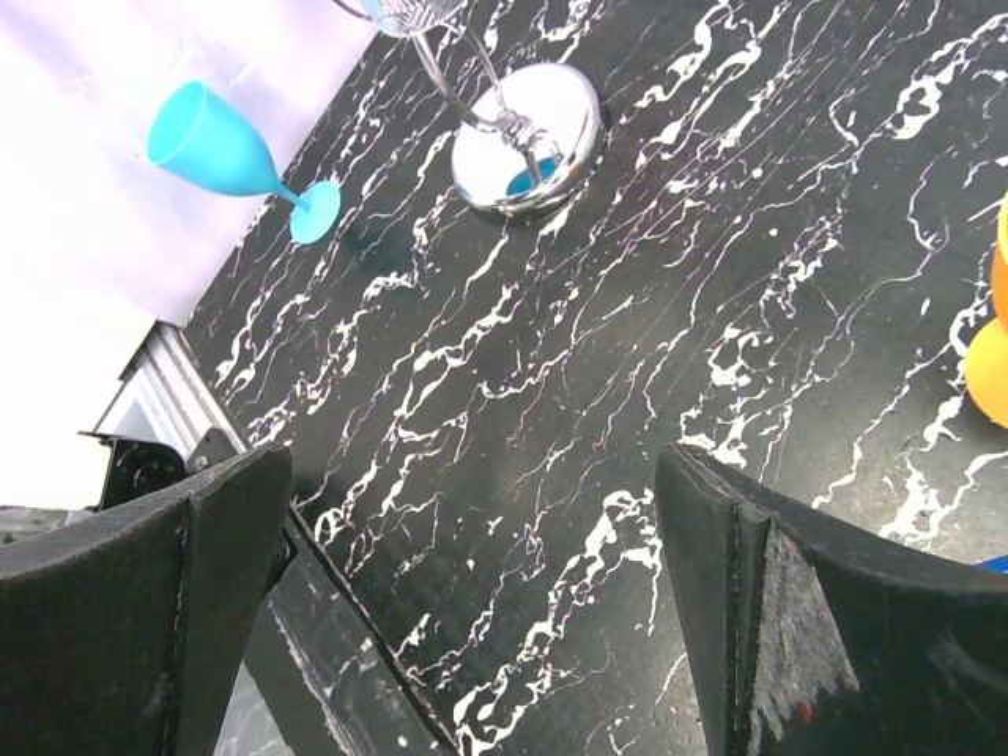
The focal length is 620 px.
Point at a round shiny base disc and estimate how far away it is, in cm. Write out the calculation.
Location: (552, 93)
Endpoints: (477, 208), (585, 79)
Span in pixels = √((585 − 477)² + (208 − 79)²) = 168 px
True span ≈ 13.6 cm
Distance from the camera = focal length × true span ÷ span in pixels = 620 × 13.6 ÷ 168 = 50.2 cm
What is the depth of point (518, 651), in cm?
42.4
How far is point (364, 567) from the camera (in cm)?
51.3
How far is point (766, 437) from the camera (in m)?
0.38
